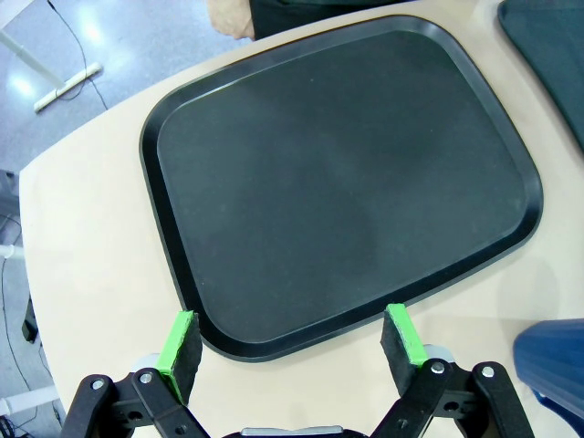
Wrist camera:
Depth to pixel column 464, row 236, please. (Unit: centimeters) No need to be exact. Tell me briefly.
The estimated depth of pixel column 464, row 236 from the camera is 26 cm.

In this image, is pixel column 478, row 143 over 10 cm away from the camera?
Yes.

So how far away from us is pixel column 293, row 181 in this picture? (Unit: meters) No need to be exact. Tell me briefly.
Pixel column 293, row 181 is at a depth of 0.28 m.

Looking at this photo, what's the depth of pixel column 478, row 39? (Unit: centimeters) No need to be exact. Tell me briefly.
The range from the camera to pixel column 478, row 39 is 30 cm.

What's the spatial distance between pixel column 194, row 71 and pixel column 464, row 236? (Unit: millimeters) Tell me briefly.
Measured point to point, pixel column 194, row 71 and pixel column 464, row 236 are 308 mm apart.

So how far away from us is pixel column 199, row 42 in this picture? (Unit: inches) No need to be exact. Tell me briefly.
The distance from the camera to pixel column 199, row 42 is 53 in.

